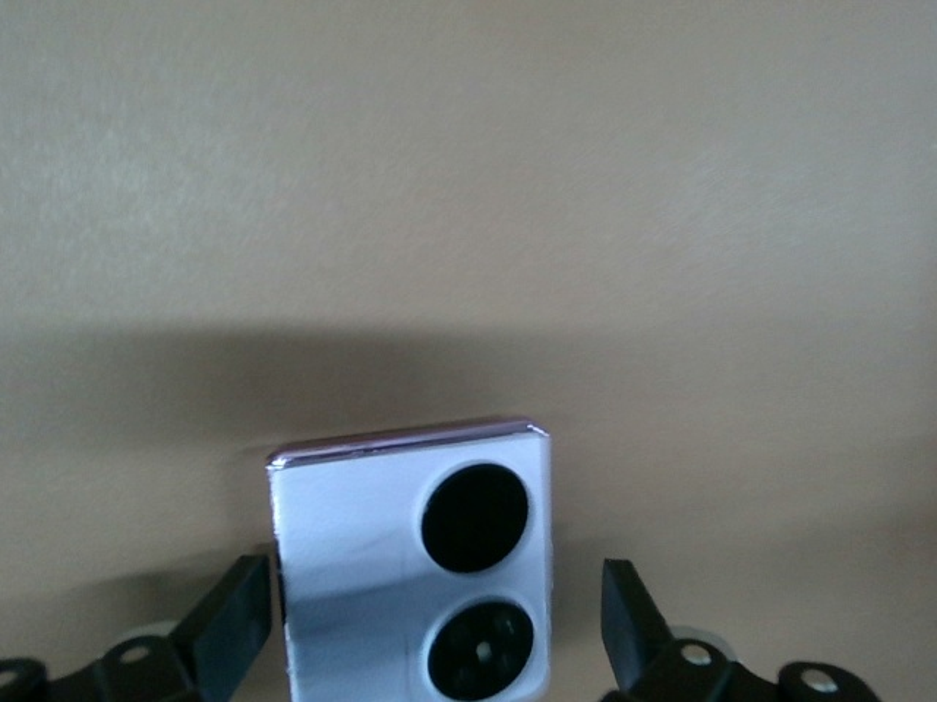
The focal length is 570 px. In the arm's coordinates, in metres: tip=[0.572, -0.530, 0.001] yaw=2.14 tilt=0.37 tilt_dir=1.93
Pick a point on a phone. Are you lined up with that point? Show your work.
Phone: at (415, 549)
Going straight down, the gripper lands at: (437, 571)
Error right in the picture ≈ -0.010 m
Error up in the picture ≈ 0.016 m
Picture right, in the arm's axes = (cos(yaw), sin(yaw)) = (cos(2.14), sin(2.14)) = (-0.539, 0.842)
Picture up, in the arm's axes = (-sin(yaw), cos(yaw)) = (-0.842, -0.539)
Move = error right · picture right + error up · picture up = -0.010 · (-0.539, 0.842) + 0.016 · (-0.842, -0.539) = (-0.008, -0.017) m
Target = tip + move = (0.572, -0.530) + (-0.008, -0.017) = (0.564, -0.547) m
Distance to move = √((-0.008)² + (-0.017)²) = 0.019 m
Lined up (within 0.02 m)? 0.019 < 0.02, so yes
